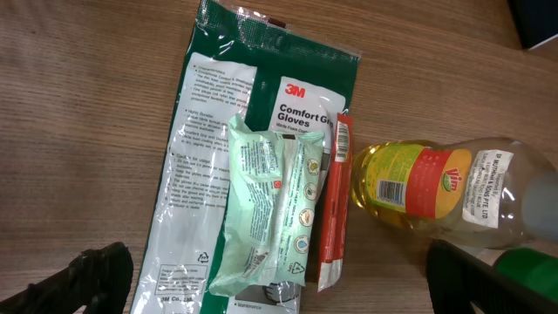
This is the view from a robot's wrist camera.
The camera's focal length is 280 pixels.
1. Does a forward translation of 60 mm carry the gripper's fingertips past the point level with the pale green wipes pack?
no
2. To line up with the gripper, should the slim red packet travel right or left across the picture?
left
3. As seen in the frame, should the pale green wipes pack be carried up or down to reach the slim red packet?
down
